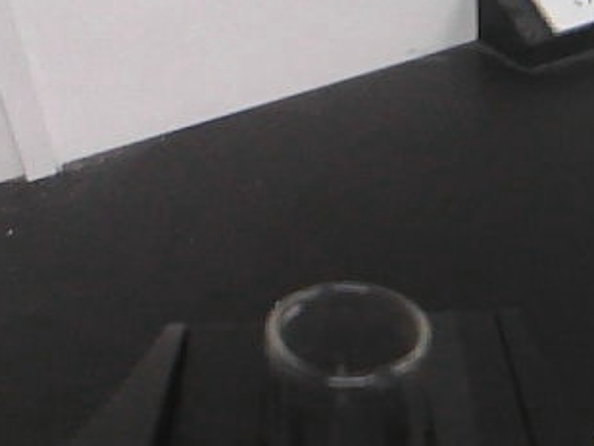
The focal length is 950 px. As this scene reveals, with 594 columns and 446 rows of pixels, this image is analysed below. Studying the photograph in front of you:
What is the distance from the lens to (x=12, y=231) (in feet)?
2.383

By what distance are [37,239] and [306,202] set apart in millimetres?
200

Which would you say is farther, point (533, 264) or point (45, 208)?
point (45, 208)

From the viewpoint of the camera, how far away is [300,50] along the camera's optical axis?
85.1 cm

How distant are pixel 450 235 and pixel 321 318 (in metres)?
0.559

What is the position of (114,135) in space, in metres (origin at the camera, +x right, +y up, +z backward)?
(-0.156, 0.075, -0.818)

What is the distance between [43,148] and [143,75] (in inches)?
4.00

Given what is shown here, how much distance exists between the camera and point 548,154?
28.43 inches

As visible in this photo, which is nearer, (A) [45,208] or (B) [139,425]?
(B) [139,425]

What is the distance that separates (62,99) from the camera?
784 mm

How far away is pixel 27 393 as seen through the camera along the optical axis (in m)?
0.576

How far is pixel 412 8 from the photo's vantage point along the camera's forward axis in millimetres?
874

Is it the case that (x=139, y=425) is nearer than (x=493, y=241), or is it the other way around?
(x=139, y=425)

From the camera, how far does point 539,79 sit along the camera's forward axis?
0.828 meters

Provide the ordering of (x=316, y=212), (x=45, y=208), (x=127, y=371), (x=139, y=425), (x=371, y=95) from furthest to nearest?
(x=371, y=95), (x=45, y=208), (x=316, y=212), (x=127, y=371), (x=139, y=425)

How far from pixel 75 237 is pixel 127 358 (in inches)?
5.94

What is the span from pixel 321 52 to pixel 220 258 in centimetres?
27.7

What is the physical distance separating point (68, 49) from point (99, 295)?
22.9cm

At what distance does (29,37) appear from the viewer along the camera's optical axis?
75.0cm

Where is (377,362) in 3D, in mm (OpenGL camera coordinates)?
(8, -14, -97)

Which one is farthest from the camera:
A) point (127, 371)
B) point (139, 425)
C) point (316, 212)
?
point (316, 212)

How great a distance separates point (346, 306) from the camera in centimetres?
10.2

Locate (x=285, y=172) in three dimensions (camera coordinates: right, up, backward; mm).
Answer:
(-9, 40, -750)
